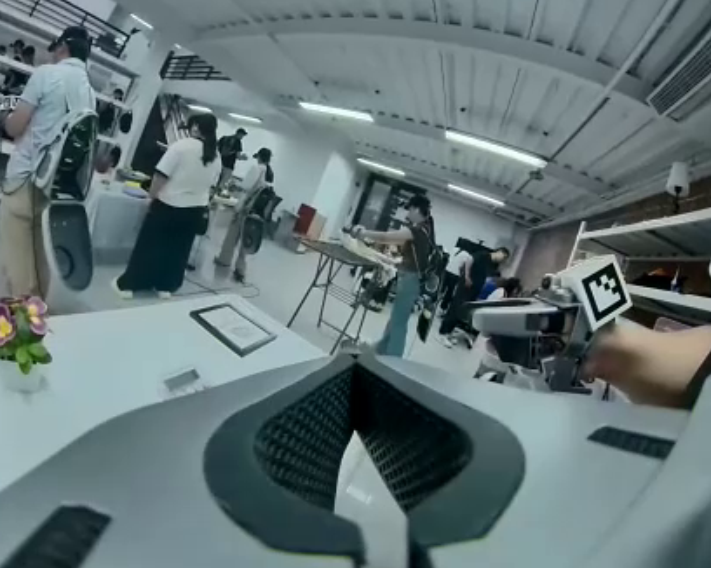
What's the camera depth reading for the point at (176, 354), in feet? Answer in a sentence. The point at (176, 354) lies at roughly 1.7 feet from the camera.
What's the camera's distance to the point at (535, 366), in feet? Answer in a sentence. The picture puts the point at (535, 366) at a depth of 1.0 feet.
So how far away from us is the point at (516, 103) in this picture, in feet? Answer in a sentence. Relative to the camera, the point at (516, 103) sits at a depth of 7.0 feet.
